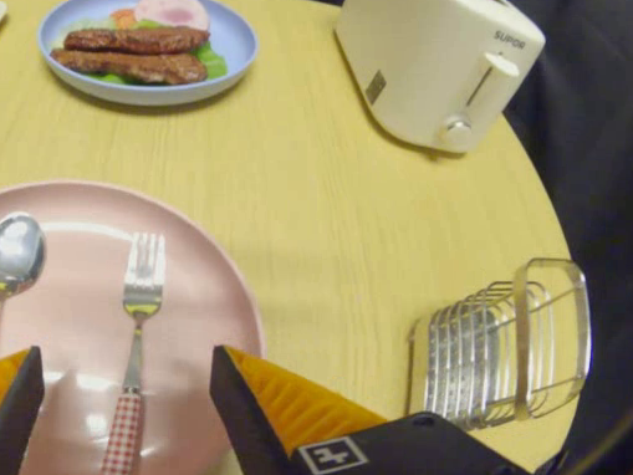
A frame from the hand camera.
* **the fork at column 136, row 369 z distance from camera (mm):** 177
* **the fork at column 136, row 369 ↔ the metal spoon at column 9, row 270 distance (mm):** 90
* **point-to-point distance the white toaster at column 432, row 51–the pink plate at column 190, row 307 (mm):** 273
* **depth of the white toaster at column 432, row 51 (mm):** 279
